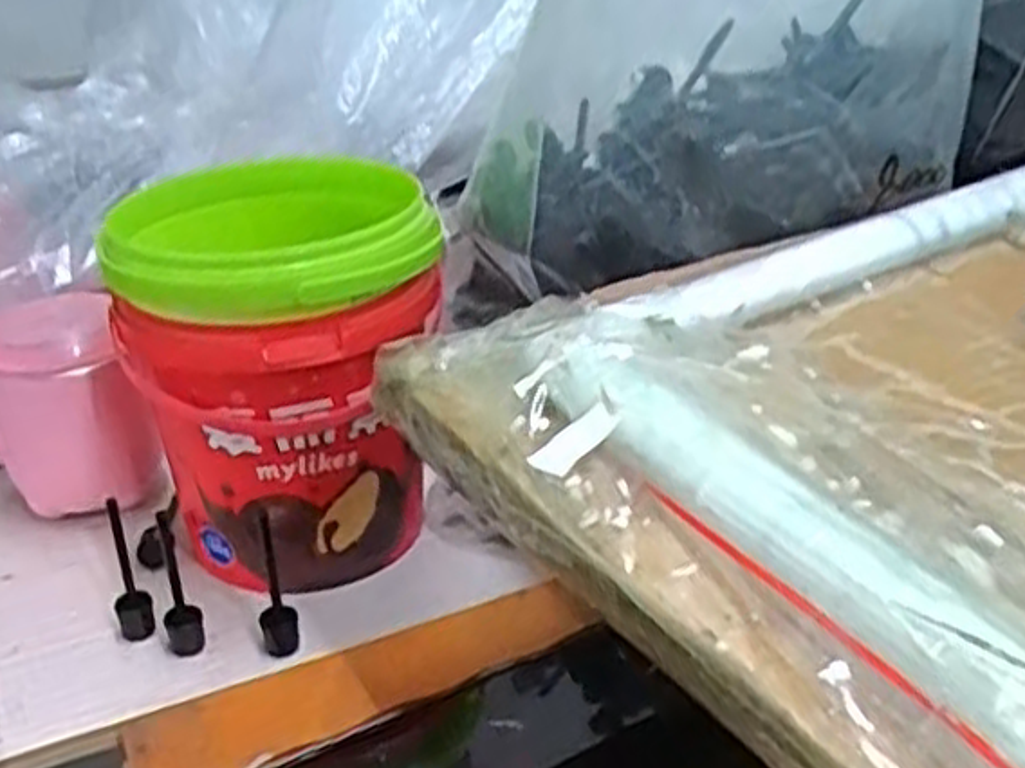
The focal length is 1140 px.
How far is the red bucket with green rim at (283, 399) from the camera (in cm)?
49.1
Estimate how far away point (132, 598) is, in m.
0.450
